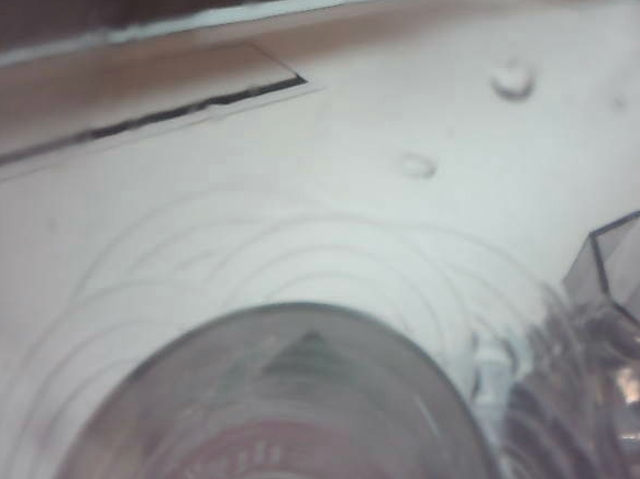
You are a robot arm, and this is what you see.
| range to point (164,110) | 39.5cm |
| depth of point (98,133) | 36.1cm |
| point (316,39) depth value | 53.8cm |
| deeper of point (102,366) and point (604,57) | Point (604,57) |
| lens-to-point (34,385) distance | 21.9cm |
